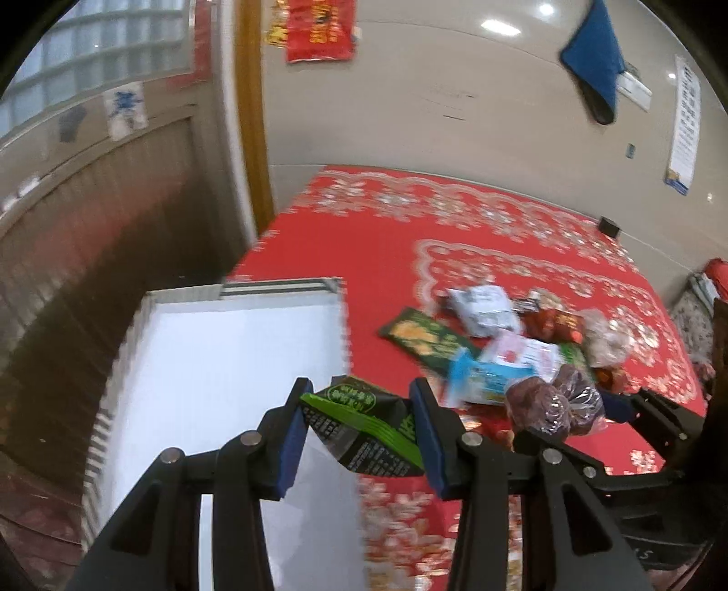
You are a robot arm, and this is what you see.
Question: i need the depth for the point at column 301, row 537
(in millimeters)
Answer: About 145 mm

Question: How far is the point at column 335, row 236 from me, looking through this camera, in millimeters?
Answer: About 391 mm

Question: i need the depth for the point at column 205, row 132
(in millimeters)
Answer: About 420 mm

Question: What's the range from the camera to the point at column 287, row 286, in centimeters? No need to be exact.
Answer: About 27 cm

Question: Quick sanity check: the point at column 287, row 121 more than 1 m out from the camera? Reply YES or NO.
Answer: NO

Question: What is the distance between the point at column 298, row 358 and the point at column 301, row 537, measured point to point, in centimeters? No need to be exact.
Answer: About 16 cm

